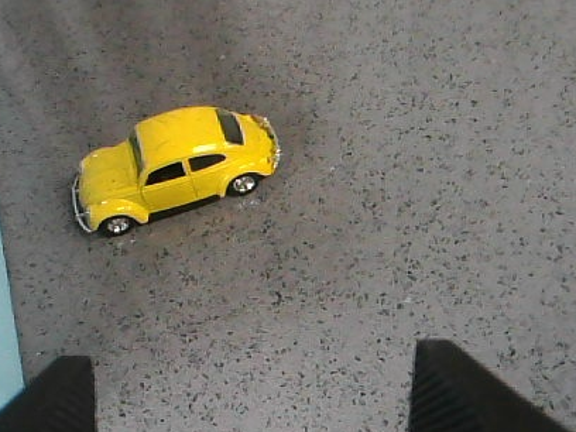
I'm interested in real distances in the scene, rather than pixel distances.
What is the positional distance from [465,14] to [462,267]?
17.9 cm

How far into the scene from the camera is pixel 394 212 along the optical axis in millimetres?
349

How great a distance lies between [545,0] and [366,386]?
0.877 ft

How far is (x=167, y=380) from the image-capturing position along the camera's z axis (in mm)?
312

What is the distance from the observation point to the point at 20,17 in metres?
0.48

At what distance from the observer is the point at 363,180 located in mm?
363

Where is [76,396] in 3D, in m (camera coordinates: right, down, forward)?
(-0.032, 0.027, 0.104)

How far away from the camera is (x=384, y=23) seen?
0.43m

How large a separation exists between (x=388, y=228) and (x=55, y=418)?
0.26 meters

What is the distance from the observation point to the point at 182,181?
1.127ft

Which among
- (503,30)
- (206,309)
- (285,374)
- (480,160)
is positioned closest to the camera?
(285,374)

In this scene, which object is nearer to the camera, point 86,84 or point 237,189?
point 237,189

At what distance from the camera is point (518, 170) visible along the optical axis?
1.161 ft

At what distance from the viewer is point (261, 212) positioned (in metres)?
0.36

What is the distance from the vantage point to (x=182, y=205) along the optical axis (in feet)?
1.20

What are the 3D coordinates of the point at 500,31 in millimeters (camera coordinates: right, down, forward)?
(125, -109, 413)

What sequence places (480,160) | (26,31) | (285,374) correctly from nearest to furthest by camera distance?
(285,374) → (480,160) → (26,31)

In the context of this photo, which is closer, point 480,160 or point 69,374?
point 69,374

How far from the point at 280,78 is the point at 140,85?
88 mm

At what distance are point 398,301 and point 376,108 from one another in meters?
0.12

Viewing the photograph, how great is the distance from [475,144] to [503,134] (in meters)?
0.02

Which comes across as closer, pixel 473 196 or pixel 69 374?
pixel 69 374

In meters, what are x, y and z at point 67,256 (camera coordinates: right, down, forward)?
(-0.116, 0.021, 0.360)
